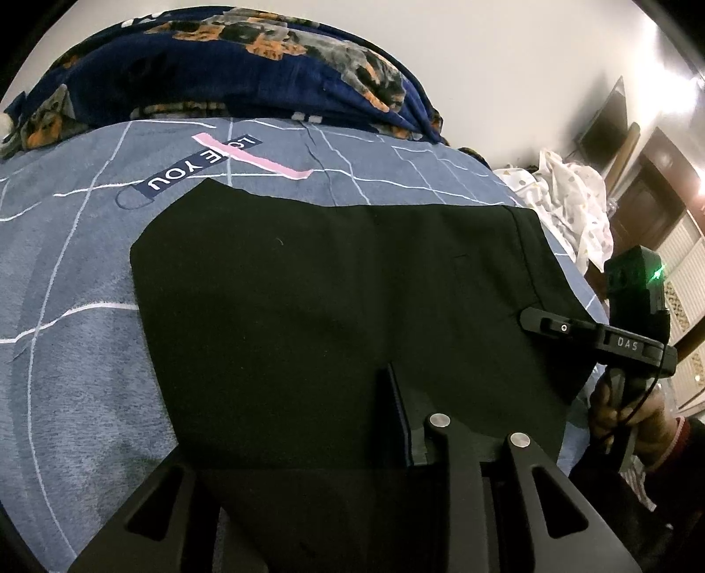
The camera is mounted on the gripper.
### Distance, pixel 387,69 to pixel 513,146 in millimetres? Tell me briefly.
My estimate is 812 millimeters.

### Work out how far pixel 441,99 is from the camera's viewpoint. Use millimetres. Tell me briefly.
Estimated at 558 millimeters.

### what's the gap in depth from pixel 370,429 to pixel 159,196
Use millimetres. Tell me briefly.
Around 46 millimeters, I think.

### Pixel 213,264 and pixel 387,69: which of them is farther from the lens? Tell me briefly.
That would be pixel 387,69.

### Relative to the camera, is pixel 513,146 farther off than pixel 128,379? Reply YES or NO.
YES

### Measure the straight-line distance from pixel 159,196 to pixel 213,264. Use millimetres. Tell me briefly.
About 108 millimeters apart.

